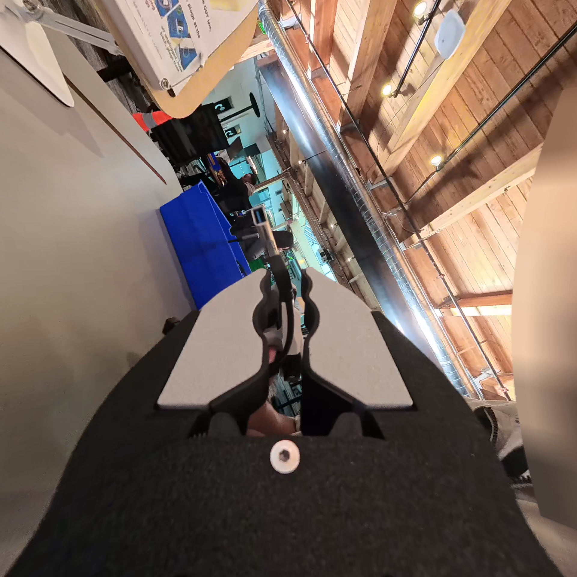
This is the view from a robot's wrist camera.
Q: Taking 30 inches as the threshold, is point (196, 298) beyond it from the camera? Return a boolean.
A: False
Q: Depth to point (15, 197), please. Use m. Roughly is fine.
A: 0.19 meters
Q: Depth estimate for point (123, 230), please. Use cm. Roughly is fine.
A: 32 centimeters
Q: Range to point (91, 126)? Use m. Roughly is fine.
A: 0.37 meters
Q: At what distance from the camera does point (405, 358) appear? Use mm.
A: 75 millimeters
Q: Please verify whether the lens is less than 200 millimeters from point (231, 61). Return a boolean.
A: False
